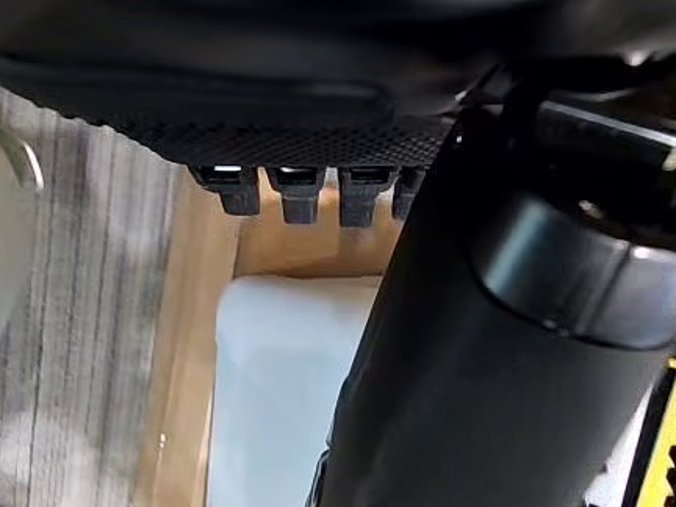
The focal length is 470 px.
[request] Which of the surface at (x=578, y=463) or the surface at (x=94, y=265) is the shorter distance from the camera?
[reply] the surface at (x=578, y=463)
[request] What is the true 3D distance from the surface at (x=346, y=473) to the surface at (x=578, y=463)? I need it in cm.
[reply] 3.3 centimeters
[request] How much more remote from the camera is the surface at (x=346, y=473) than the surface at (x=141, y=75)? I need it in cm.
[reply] 2.1 centimeters
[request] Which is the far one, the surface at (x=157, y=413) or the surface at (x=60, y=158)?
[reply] the surface at (x=157, y=413)
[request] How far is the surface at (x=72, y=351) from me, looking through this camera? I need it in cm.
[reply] 57.1 centimeters
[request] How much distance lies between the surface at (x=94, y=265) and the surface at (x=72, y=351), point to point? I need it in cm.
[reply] 10.9 centimeters
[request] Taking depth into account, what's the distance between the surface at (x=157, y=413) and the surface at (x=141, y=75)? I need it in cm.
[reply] 66.9 centimeters
